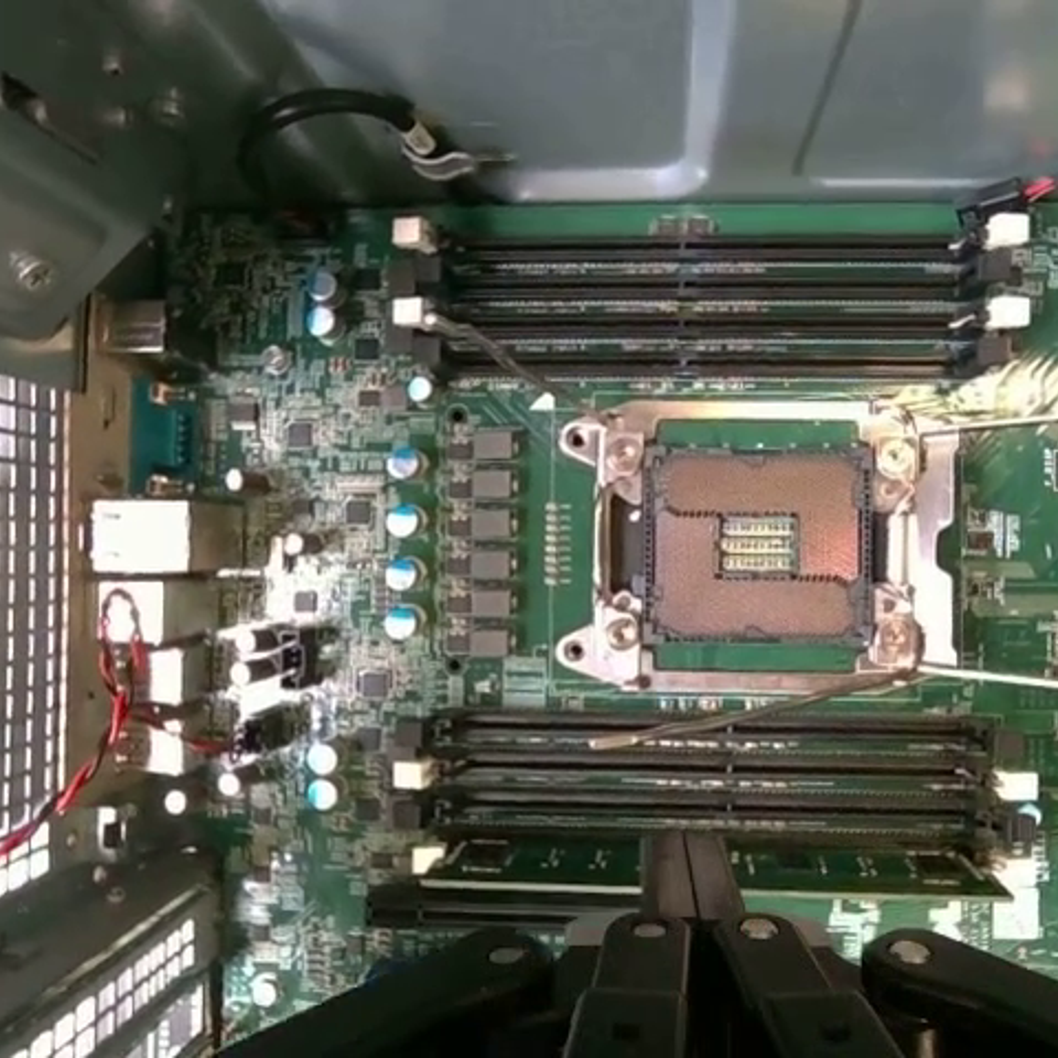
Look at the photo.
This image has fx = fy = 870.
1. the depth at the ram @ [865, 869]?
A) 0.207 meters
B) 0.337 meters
A) 0.207 meters
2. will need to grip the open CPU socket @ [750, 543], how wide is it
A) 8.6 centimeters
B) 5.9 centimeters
A) 8.6 centimeters
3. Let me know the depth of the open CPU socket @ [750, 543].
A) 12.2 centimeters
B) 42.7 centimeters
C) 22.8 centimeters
C) 22.8 centimeters
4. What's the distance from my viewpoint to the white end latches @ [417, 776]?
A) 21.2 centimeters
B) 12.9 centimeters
A) 21.2 centimeters
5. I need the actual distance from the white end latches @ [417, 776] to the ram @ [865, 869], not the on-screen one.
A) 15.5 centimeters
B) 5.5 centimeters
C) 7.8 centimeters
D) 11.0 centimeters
D) 11.0 centimeters
